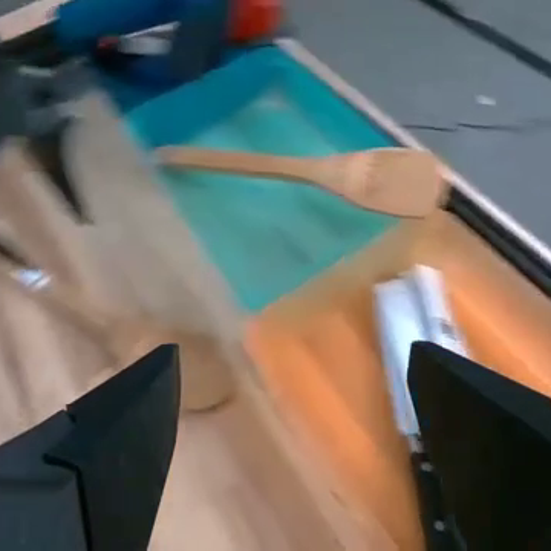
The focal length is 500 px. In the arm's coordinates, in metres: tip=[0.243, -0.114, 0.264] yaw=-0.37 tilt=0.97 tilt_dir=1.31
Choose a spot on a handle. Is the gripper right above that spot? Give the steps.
Handle: pixel (296, 169)
Spot straight below the gripper: (338, 533)
Gap right in the image: about -0.009 m
Gap up in the image: about 0.275 m
Image right, in the arm's axes = (cos(yaw), sin(yaw)) = (cos(-0.37), sin(-0.37)) = (0.932, -0.362)
Image up, in the arm's axes = (-sin(yaw), cos(yaw)) = (0.362, 0.932)
Move = gap right * image right + gap up * image up = -0.009 * (0.932, -0.362) + 0.275 * (0.362, 0.932) = (0.091, 0.260) m
New position = tip + move = (0.243, -0.114) + (0.091, 0.260) = (0.334, 0.146) m
Distance to move = sqrt(0.091^2 + 0.260^2) = 0.275 m
Lined up (within 0.02 m)? 0.275 >= 0.02, so no
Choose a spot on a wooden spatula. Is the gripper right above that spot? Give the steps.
Wooden spatula: pixel (387, 178)
Spot straight below the gripper: (338, 533)
Gap right in the image: about 0.063 m
Gap up in the image: about 0.239 m
Image right, in the arm's axes = (cos(yaw), sin(yaw)) = (cos(-0.37), sin(-0.37)) = (0.932, -0.362)
Image up, in the arm's axes = (-sin(yaw), cos(yaw)) = (0.362, 0.932)
Move = gap right * image right + gap up * image up = 0.063 * (0.932, -0.362) + 0.239 * (0.362, 0.932) = (0.145, 0.200) m
New position = tip + move = (0.243, -0.114) + (0.145, 0.200) = (0.388, 0.086) m
Distance to move = sqrt(0.145^2 + 0.200^2) = 0.247 m
Lined up (within 0.02 m)? 0.247 >= 0.02, so no
